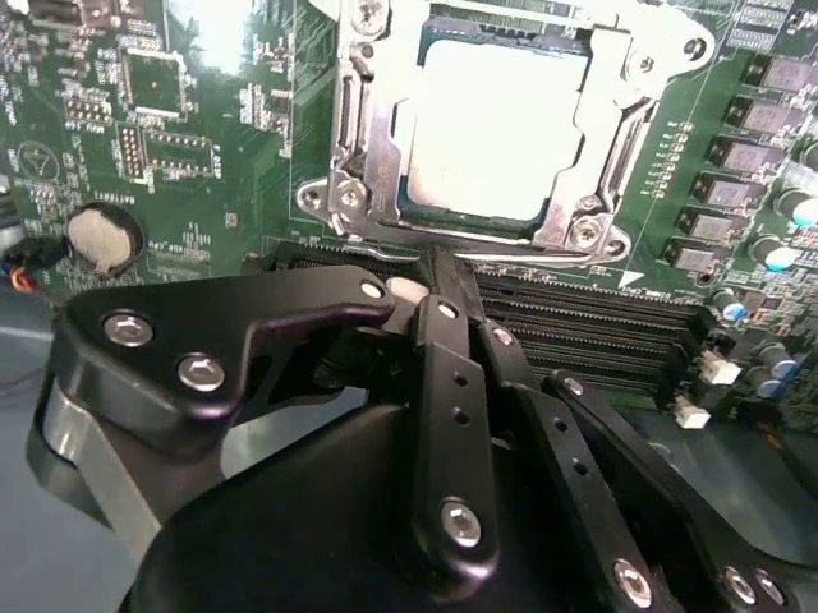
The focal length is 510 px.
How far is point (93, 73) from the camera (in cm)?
14.0
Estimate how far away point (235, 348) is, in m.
0.08
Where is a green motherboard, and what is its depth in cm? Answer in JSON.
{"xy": [193, 142], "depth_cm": 14.8}
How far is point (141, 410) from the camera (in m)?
0.07
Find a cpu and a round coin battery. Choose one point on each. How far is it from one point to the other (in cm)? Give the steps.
Cpu: at (492, 127), depth ≈ 13.3 cm
Round coin battery: at (105, 239), depth ≈ 16.0 cm
Gap across the image ≈ 12.2 cm
Depth gap = 16.0 - 13.3 = 2.7 cm
Distance = √(gap across the image² + depth gap²) = √(12.2² + 2.7²) = 12.5 cm
